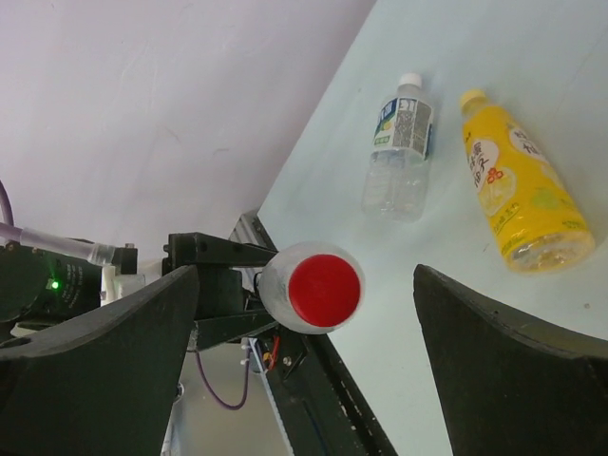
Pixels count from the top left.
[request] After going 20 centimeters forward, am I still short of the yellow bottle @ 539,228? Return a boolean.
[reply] false
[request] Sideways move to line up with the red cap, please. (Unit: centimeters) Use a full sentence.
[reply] The side-to-side move that centers the gripper on the red cap is 0.8 centimeters to the right.
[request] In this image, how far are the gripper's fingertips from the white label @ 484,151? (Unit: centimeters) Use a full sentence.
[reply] The white label @ 484,151 is located 28.6 centimeters from the end effector's fingertips.
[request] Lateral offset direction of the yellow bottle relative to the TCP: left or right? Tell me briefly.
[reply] The yellow bottle lies to the gripper's right.
